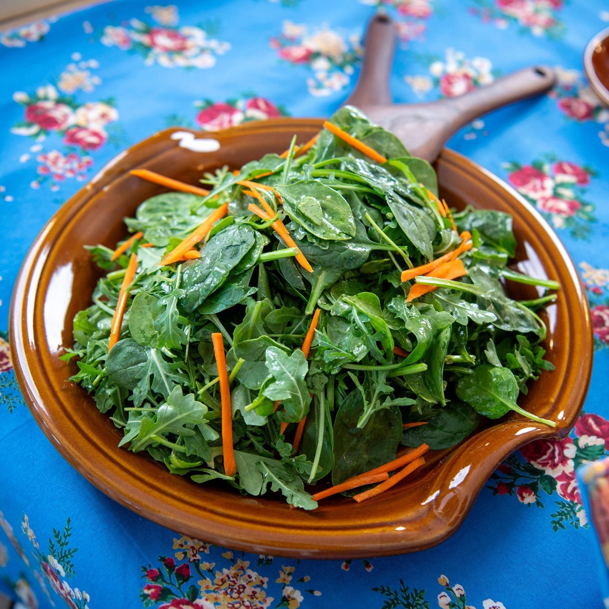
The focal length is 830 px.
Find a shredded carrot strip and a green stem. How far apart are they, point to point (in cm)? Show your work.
Shredded carrot strip: at (224, 405), depth ≈ 41.9 cm
Green stem: at (320, 436), depth ≈ 42.3 cm
Offset in the image plane ≈ 5.1 cm
Depth offset = 42.3 - 41.9 = 0.4 cm
Distance = √(offset in the image plane² + depth offset²) = √(5.1² + 0.4²) = 5.1 cm
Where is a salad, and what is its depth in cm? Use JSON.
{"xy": [310, 322], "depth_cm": 43.4}
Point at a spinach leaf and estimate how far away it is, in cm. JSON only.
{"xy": [363, 440], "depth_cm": 43.3}
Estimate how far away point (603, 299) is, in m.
0.566
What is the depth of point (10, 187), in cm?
58.0
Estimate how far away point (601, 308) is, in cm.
56.2
